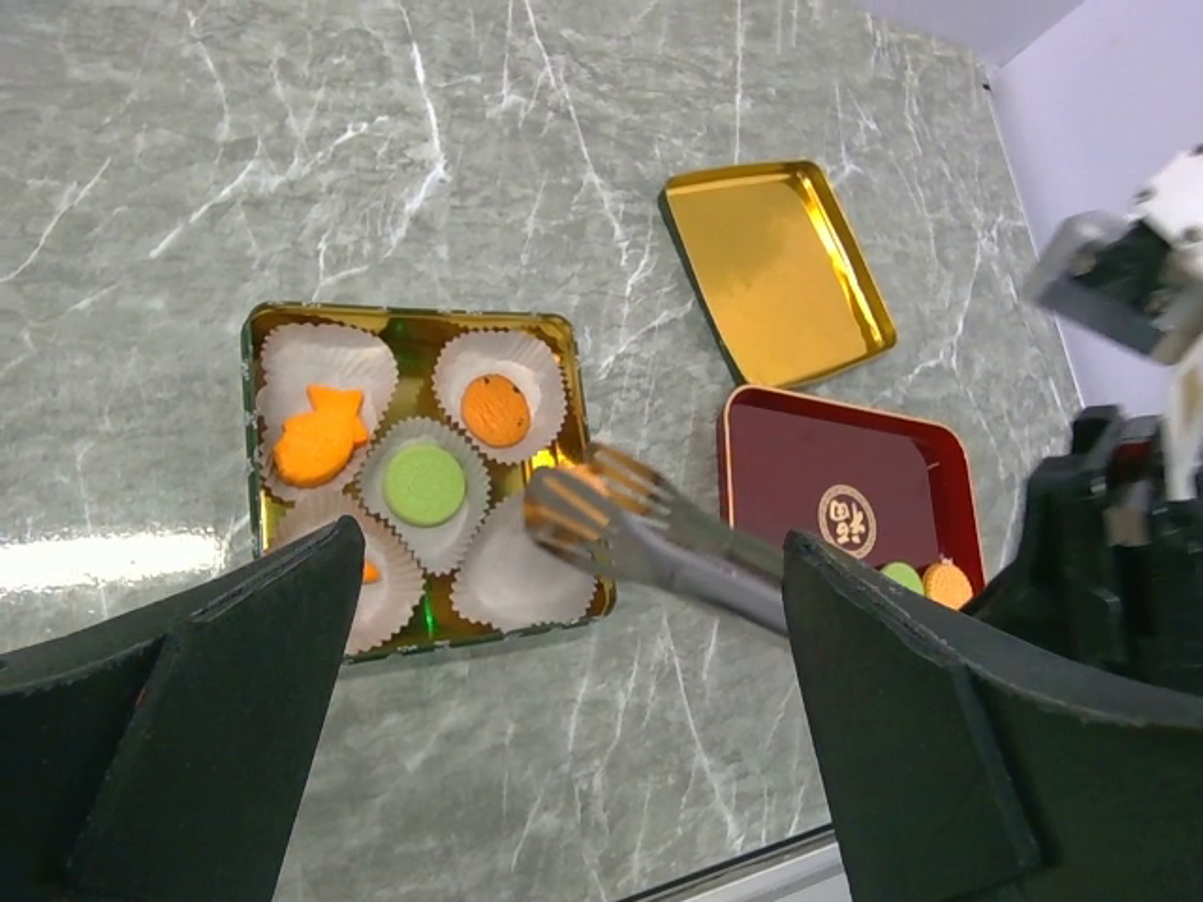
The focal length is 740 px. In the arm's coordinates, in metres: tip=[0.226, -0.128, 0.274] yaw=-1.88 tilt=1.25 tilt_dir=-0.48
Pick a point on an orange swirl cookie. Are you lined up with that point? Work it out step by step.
Orange swirl cookie: at (495, 412)
Spot straight below the gripper: (350, 638)
Error right in the picture: about 0.062 m
Error up in the picture: about 0.128 m
Picture right, in the arm's axes = (cos(yaw), sin(yaw)) = (cos(-1.88), sin(-1.88)) = (-0.304, -0.953)
Picture up, in the arm's axes = (-sin(yaw), cos(yaw)) = (0.953, -0.304)
Move = error right * picture right + error up * picture up = 0.062 * (-0.304, -0.953) + 0.128 * (0.953, -0.304) = (0.103, -0.098) m
Target = tip + move = (0.226, -0.128) + (0.103, -0.098) = (0.329, -0.226) m
Distance to move = sqrt(0.103^2 + (-0.098)^2) = 0.142 m
Lined up (within 0.02 m)? 0.142 >= 0.02, so no
